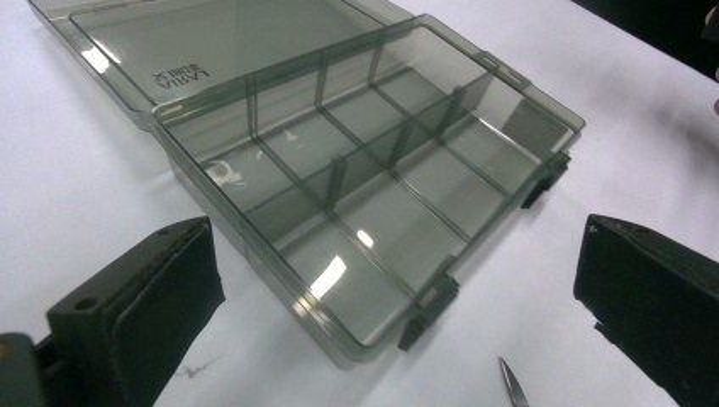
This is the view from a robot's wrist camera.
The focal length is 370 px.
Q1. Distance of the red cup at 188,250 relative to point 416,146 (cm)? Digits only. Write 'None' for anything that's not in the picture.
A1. None

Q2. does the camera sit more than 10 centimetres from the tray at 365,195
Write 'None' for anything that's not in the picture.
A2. yes

